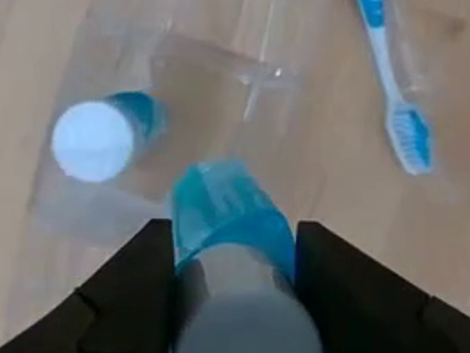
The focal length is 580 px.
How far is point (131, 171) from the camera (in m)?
0.256
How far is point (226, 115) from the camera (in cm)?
25.4
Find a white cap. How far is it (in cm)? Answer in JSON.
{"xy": [94, 137], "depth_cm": 16.0}
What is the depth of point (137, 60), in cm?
25.1
